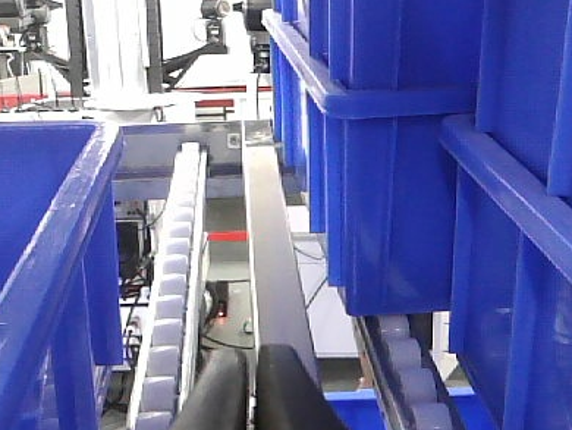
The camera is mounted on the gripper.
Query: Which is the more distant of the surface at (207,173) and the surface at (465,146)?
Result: surface at (207,173)
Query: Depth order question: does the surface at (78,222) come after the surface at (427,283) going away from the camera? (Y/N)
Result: N
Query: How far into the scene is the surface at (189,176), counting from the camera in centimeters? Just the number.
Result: 84.8
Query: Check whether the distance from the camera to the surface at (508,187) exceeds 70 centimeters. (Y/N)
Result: N
